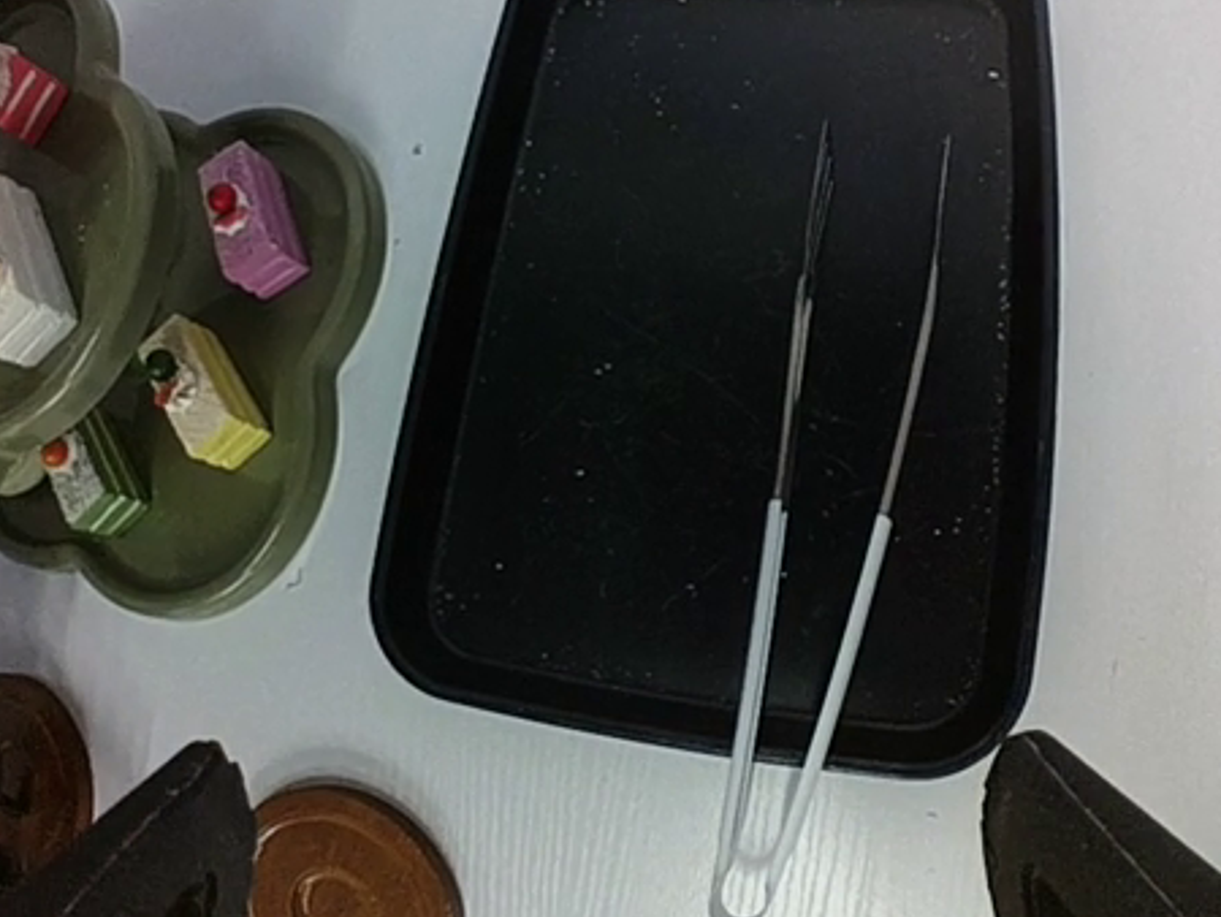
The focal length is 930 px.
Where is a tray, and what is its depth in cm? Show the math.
Location: (644, 221)
Endpoints: (429, 300), (1058, 370)
Size in the image = √((1058 − 429)² + (370 − 300)²) = 633 px
Physical size ≈ 24.1 cm
Depth = focal length × physical size / size in the image = 930 × 24.1 / 633 = 35.4 cm
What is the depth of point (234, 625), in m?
0.371
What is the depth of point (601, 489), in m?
0.353
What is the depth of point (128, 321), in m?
0.265
